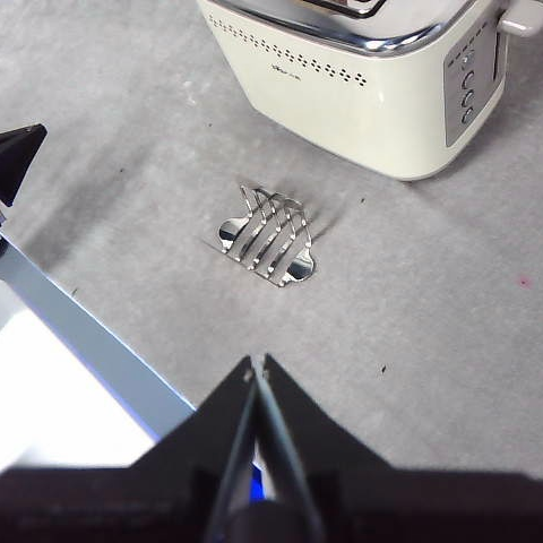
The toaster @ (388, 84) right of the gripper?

Yes

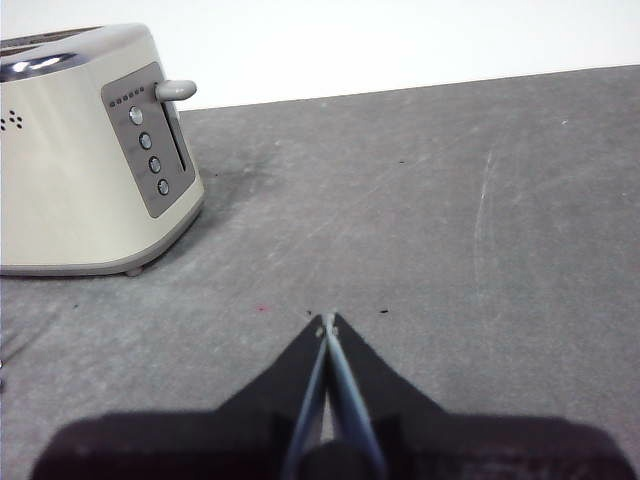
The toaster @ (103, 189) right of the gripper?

No

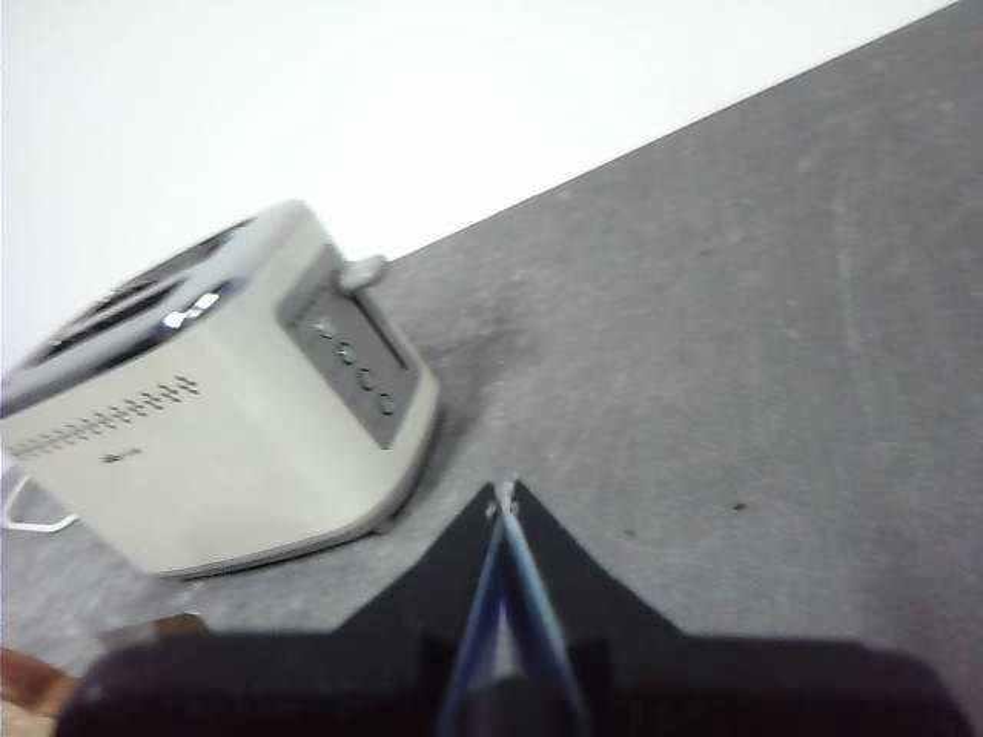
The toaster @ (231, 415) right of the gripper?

No

